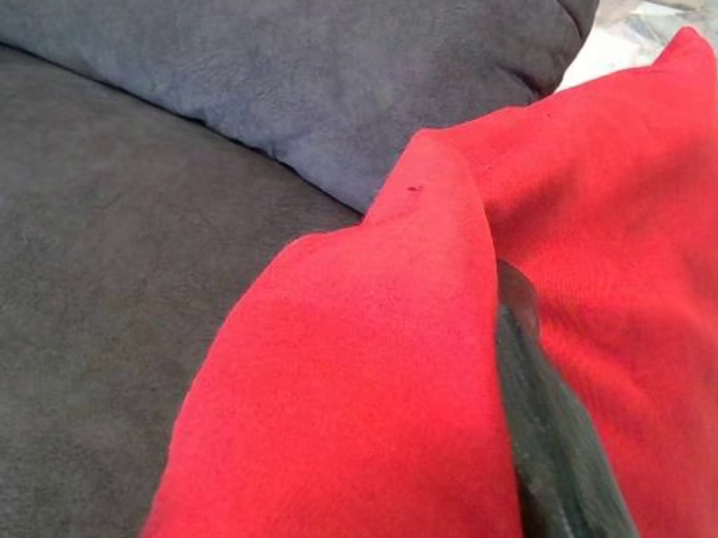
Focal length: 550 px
Operator: Give the depth of pixel (116, 528) relative to the camera. Report lengths in centimetres.
Robot: ~21.8 centimeters
Operator: Compare the depth of pixel (642, 235) and pixel (11, 129). Which is farther?
Robot: Pixel (11, 129)
Operator: Distance of pixel (365, 256) relative to pixel (11, 129)? Report lengths in centimetres.
Robot: ~33.2 centimeters
Operator: Find the distance between pixel (37, 382) and the camera. Report lengths in centimetres.
Robot: ~22.8 centimeters
